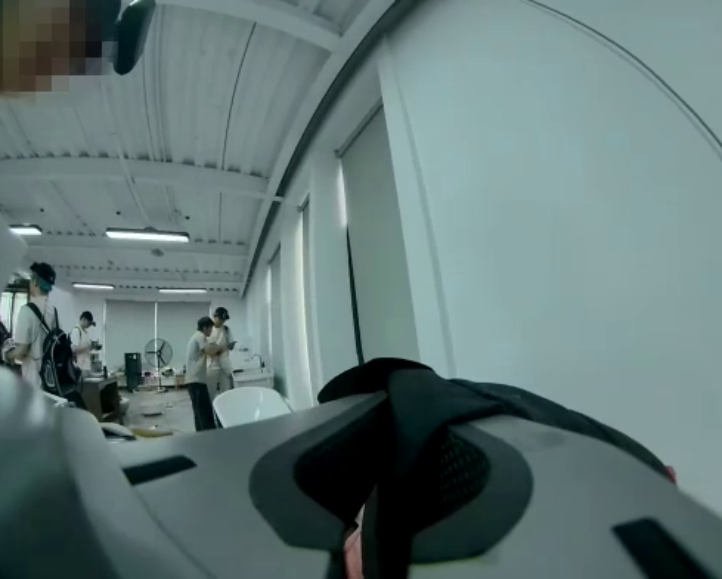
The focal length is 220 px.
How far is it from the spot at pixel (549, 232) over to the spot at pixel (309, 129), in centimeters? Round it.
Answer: approximately 200 cm
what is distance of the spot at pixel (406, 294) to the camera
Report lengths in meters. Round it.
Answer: approximately 0.99 m
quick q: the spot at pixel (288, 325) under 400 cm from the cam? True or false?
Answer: true
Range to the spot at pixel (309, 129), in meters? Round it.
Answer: approximately 1.66 m
